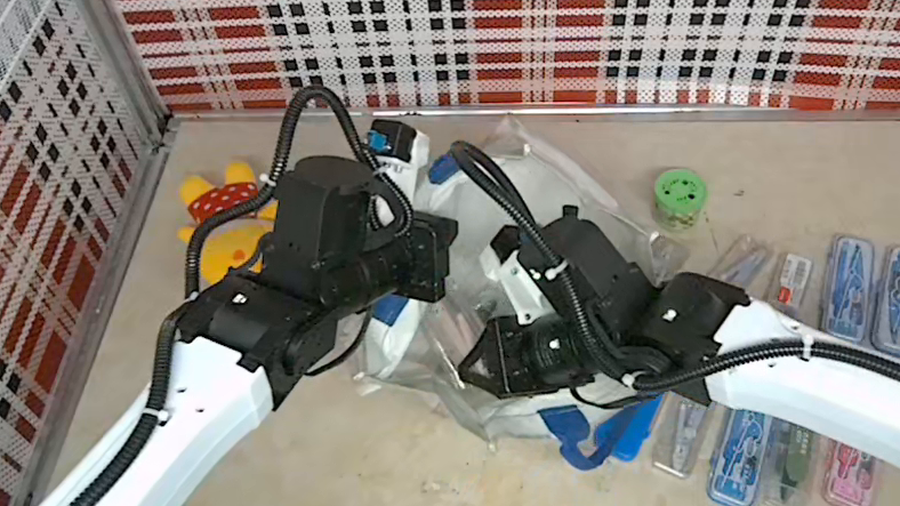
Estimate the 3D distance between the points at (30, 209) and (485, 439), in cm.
62.6
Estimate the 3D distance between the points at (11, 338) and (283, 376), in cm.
56.1
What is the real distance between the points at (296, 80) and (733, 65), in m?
0.650
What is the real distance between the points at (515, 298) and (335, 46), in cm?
63.2
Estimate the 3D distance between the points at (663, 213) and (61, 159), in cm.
76.3
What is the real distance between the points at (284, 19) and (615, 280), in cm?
73.7
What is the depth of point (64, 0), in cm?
105.2
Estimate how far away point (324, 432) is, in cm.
92.8
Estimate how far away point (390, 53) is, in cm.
121.1
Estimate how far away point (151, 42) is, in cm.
117.2
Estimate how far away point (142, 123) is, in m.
1.236
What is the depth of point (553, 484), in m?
0.885
